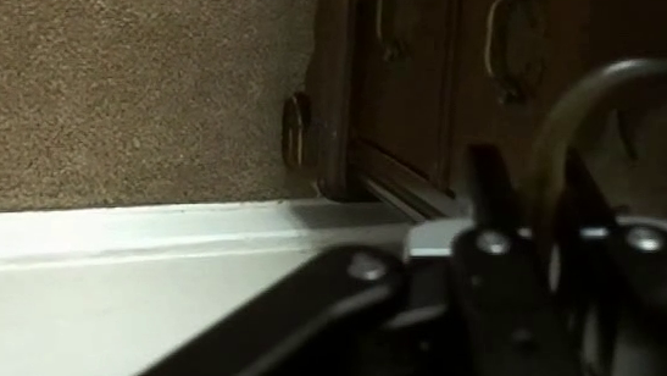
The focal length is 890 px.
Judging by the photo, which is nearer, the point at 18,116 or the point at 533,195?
the point at 533,195

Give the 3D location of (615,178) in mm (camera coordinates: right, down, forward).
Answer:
(54, -2, 169)

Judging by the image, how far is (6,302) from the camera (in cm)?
67.5

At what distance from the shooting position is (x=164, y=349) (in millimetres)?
620

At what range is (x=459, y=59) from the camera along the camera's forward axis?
575 mm

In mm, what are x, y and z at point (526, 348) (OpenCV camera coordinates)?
(21, 17, 97)

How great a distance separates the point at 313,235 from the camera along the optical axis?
82.3 cm

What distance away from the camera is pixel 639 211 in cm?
16.5

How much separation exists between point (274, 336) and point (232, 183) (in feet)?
2.474

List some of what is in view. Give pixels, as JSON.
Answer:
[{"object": "curved brass handle", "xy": [612, 78]}]

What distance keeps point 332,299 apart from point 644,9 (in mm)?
326

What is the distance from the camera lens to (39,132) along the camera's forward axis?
0.783 metres

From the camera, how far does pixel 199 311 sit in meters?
0.676

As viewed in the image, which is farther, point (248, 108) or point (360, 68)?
point (248, 108)

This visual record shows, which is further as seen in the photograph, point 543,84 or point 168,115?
point 168,115

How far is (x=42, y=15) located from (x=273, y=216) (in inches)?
10.74

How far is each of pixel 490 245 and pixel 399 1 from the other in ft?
1.812

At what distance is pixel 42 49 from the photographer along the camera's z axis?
0.763 meters
